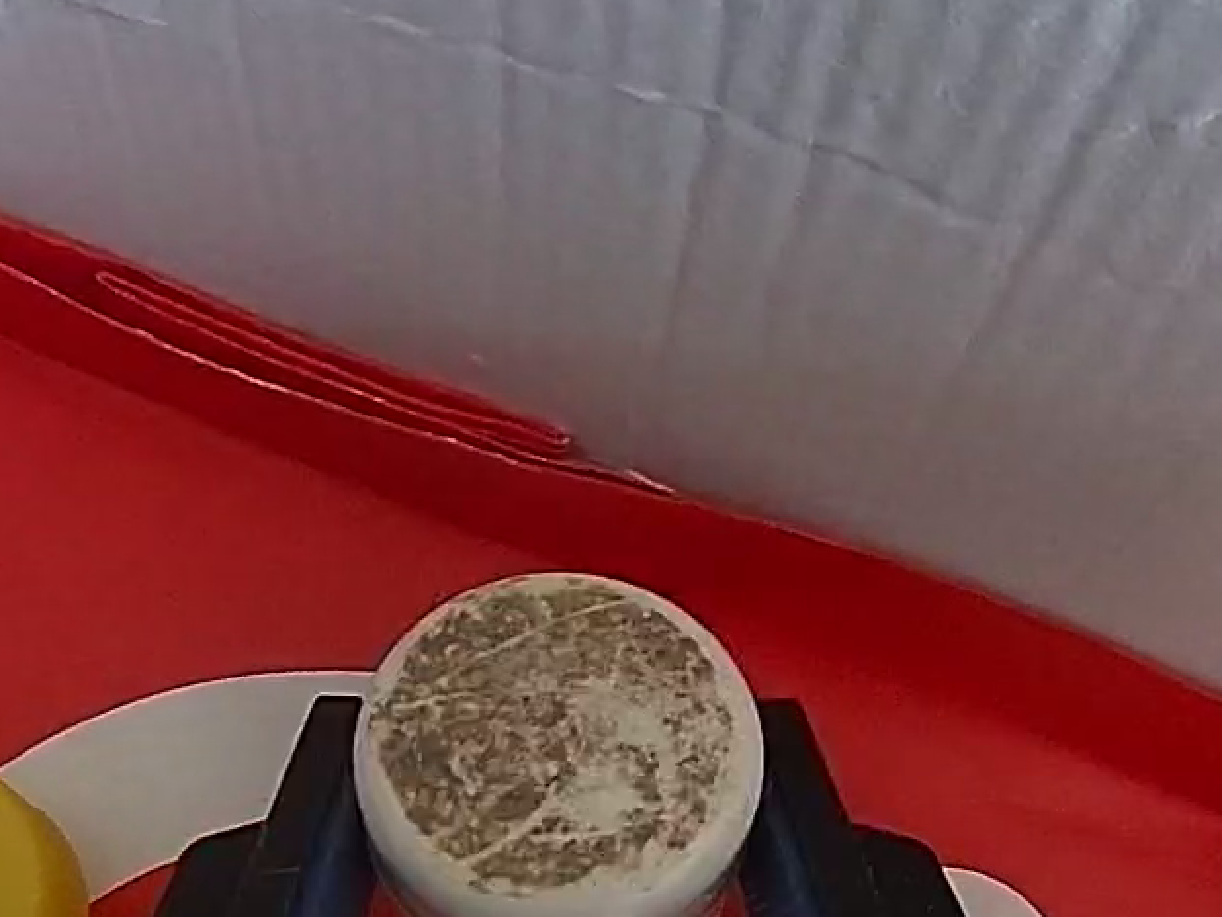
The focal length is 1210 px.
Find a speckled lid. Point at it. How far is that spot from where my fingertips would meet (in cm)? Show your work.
Where the fingertips would meet: at (557, 760), depth ≈ 12.9 cm
Speckled lid: at (562, 747), depth ≈ 9.7 cm
Forward = object depth − fingertip depth = 9.7 − 12.9 = -3.2 cm
Right of the fingertips ≈ 0.0 cm
Down from the fingertips ≈ -1.0 cm
Straight-line distance = √(forward² + right² + down²) = √((-3.2)² + 0.0² + (-1.0)²) = 3.4 cm
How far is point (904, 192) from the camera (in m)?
0.077
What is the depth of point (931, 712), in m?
0.130
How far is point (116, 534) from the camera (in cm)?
14.5
